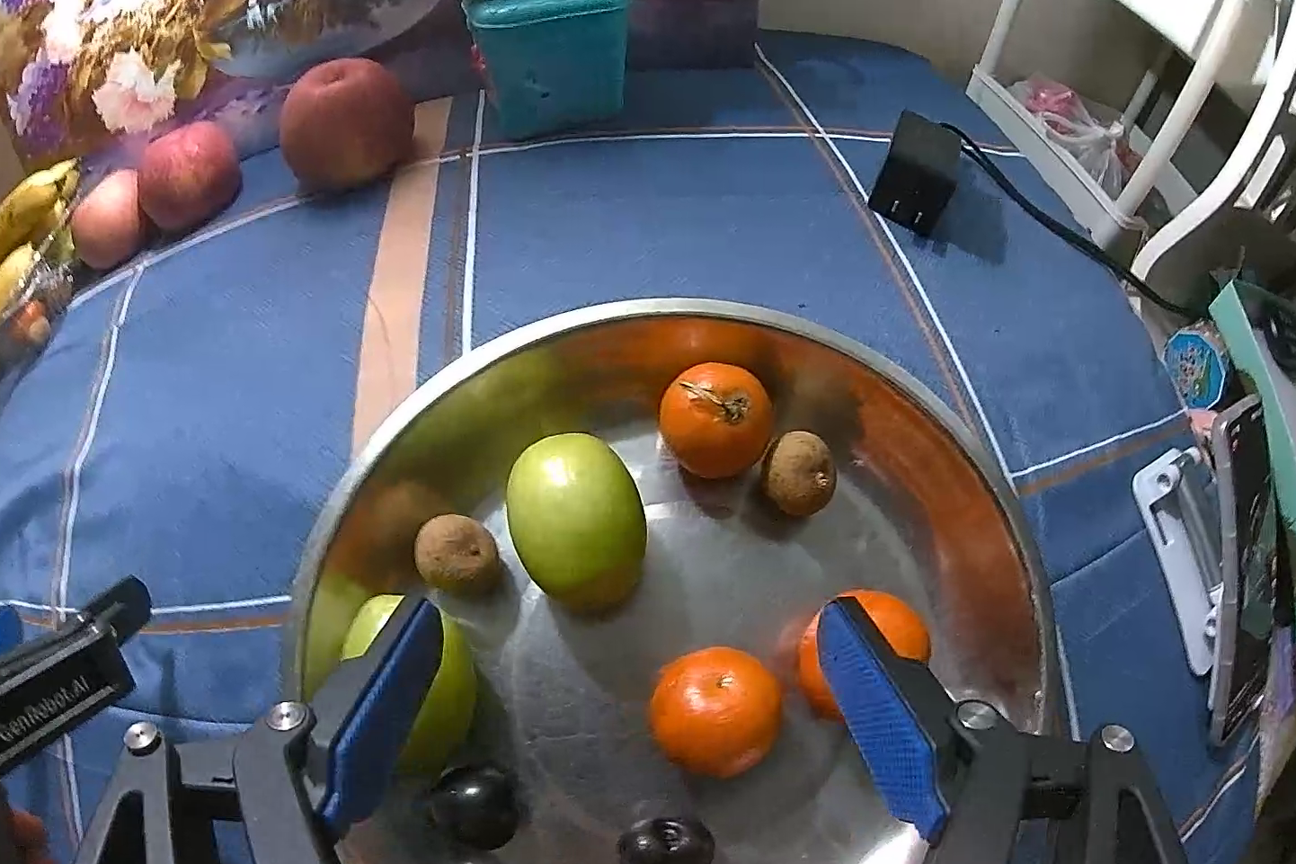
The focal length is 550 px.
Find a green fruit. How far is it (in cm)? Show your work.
Location: (575, 505)
Endpoints: (561, 434), (592, 608)
Size in the image = √((592 - 561)² + (608 - 434)²) = 177 px
Actual size ≈ 5.0 cm
Depth = focal length · actual size / size in the image = 550 · 5.0 / 177 = 15.5 cm
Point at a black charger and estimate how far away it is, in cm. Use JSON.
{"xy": [915, 184], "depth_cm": 21.7}
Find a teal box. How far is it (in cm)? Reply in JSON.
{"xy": [550, 39], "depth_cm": 21.2}
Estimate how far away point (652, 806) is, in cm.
14.3
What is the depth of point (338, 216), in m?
0.241
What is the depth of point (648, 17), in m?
0.271
